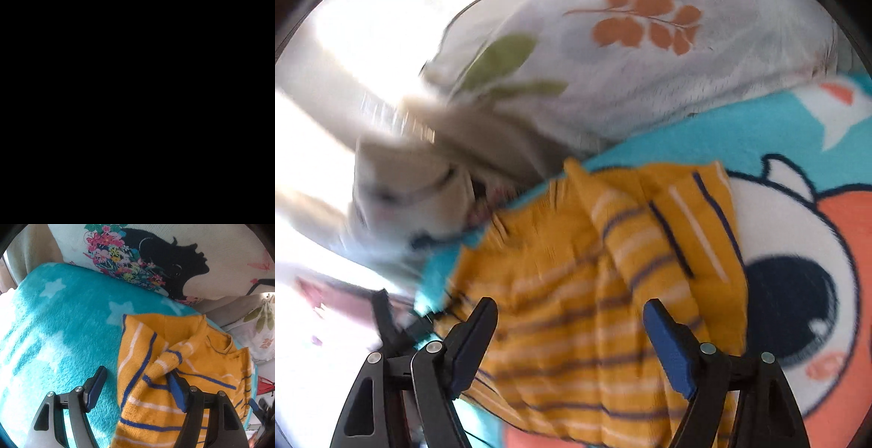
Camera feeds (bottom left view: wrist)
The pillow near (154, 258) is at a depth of 3.5 in.
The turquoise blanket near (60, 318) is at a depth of 4.8 in.
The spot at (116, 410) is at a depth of 4.3 in.
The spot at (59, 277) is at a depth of 5.5 in.
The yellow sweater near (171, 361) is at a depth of 4.0 in.
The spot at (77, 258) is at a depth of 4.7 in.
